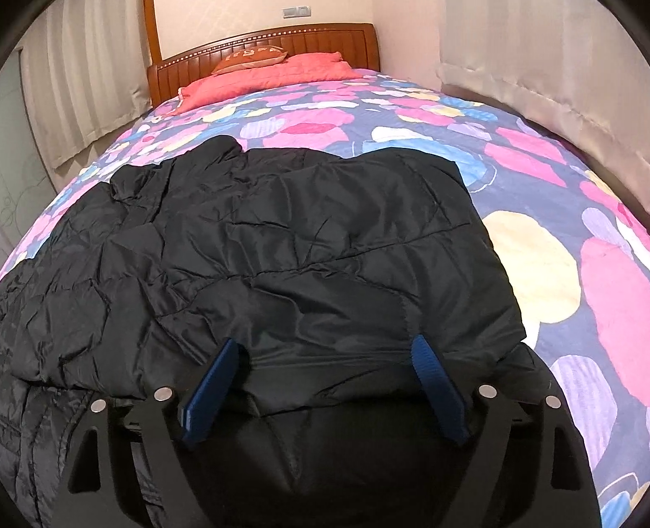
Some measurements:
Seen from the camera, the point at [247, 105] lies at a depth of 60.1 cm.
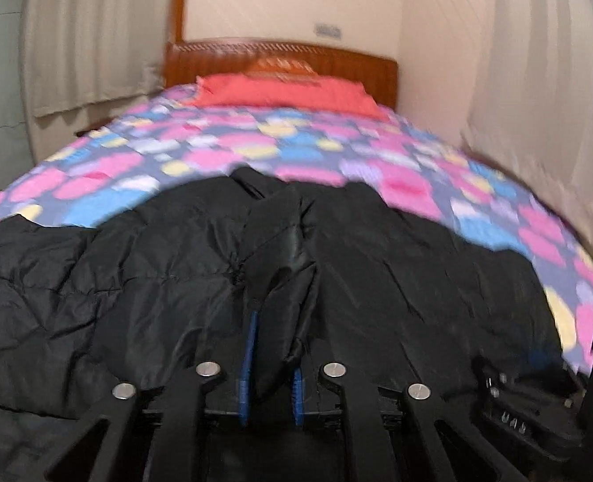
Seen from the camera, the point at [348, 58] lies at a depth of 137.6 cm.
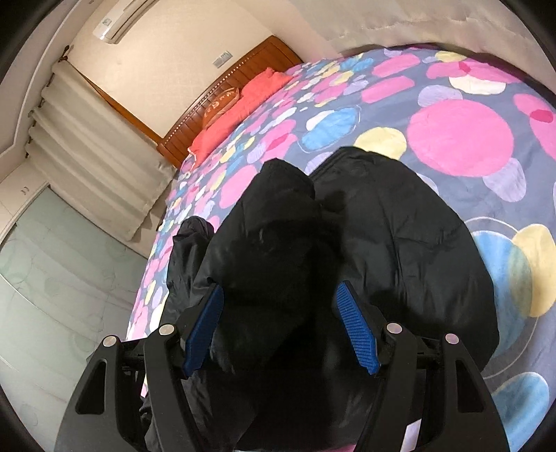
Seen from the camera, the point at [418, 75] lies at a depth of 28.7 cm.
